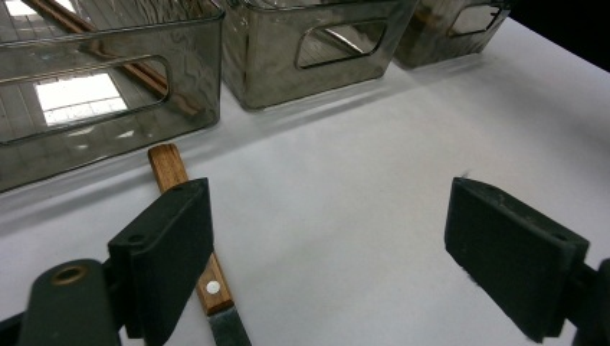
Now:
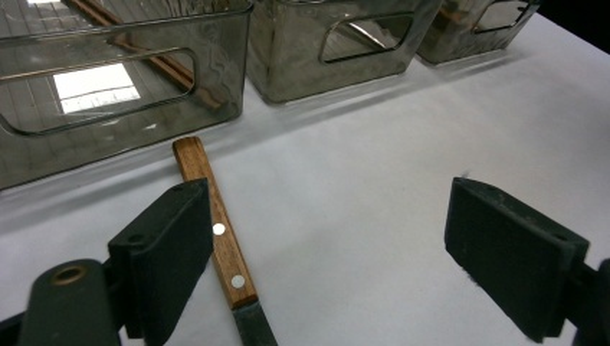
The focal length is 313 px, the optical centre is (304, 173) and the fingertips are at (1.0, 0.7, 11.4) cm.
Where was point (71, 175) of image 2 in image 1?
[43, 185]
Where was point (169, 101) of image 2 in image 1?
[144, 108]
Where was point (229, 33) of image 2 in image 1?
[202, 40]
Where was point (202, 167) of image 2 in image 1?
[177, 175]
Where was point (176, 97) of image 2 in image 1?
[151, 104]
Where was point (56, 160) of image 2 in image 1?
[27, 170]
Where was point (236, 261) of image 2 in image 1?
[211, 267]
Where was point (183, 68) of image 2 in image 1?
[159, 75]
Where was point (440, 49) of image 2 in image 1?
[417, 53]
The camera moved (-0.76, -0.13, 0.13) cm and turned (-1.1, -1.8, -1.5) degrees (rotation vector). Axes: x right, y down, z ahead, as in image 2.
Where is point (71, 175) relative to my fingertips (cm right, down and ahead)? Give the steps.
In image 1: (43, 185)
Lens distortion: small
Without the rotation = (43, 185) rotated by (1.1, 1.8, 1.5) degrees = (59, 172)
Disparity in x = 59 - 71 = -12 px
Pixels from centre = 59 - 304 = -245 px
Depth = (focal length * move right - pixels from centre * move ahead) / disparity = (313 * (-0.76) - (-245) * 0.13) / (-12) = (-237.88 - (-31.85)) / (-12) = -206.03 / (-12) = 17.2 cm
Right of the camera ≈ -13.0 cm
Down from the camera ≈ 0.1 cm
Offset = (right, down, depth) - fingertips = (-13.0, 0.1, 17.2) - (1.0, 0.7, 11.4) = (-14.0, -0.6, 5.8) cm
Between the fingers? no
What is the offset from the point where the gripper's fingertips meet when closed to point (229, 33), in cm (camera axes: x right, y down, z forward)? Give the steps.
In image 1: (202, 40)
Lens distortion: small, but the shift is too small to rely on once the turn is undone
Depth ≈ 16.0 cm
Right of the camera = (x - centre x) * depth / focal length = (229 - 304) * 16.0 / 313 = -3.8 cm
Down from the camera = (y - centre y) * depth / focal length = (33 - 173) * 16.0 / 313 = -7.2 cm
Offset = (right, down, depth) - fingertips = (-3.8, -7.2, 16.0) - (1.0, 0.7, 11.4) = (-4.8, -7.9, 4.6) cm
Between the fingers? no
